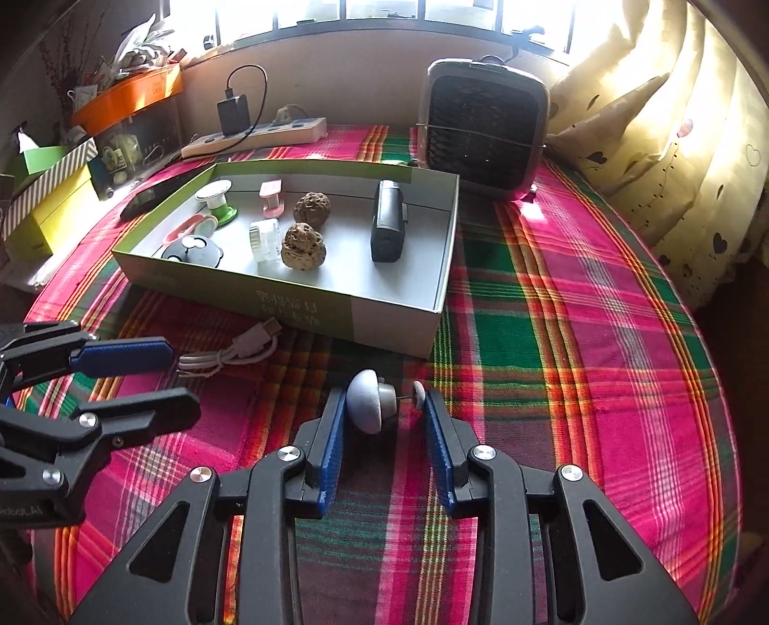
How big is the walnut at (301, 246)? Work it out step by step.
Real size ≈ 2.6 cm
Edge pixels: (281, 246), (325, 246)
Apparent size = 325 − 281 = 44 px
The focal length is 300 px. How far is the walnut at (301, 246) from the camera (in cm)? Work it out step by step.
Distance = focal length × real size / apparent size = 300 × 2.6 / 44 = 17.7 cm
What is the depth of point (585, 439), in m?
0.115
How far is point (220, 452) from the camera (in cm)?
11.1
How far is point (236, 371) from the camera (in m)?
0.138
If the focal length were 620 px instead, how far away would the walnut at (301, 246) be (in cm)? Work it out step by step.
Distance = focal length × real size / apparent size = 620 × 2.6 / 44 = 36.6 cm
